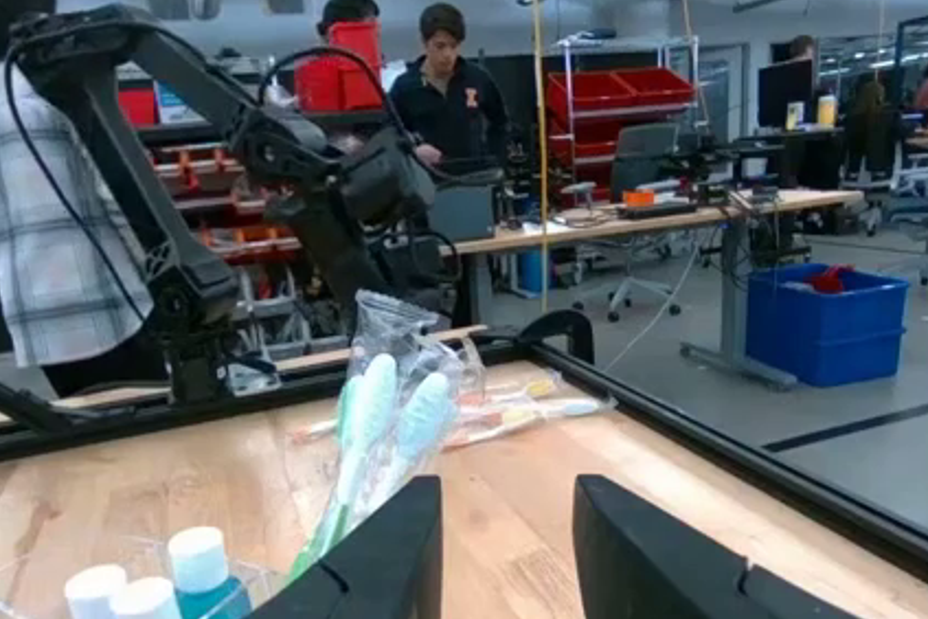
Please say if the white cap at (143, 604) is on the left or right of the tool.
left
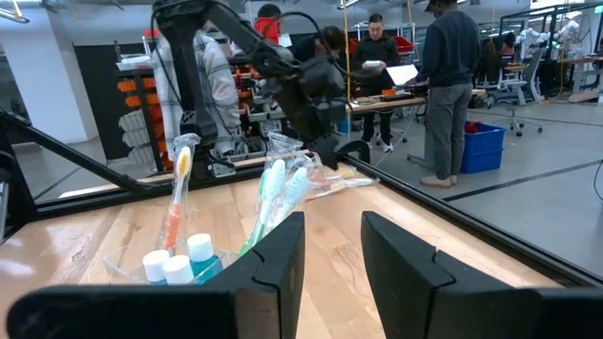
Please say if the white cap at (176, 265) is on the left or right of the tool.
left
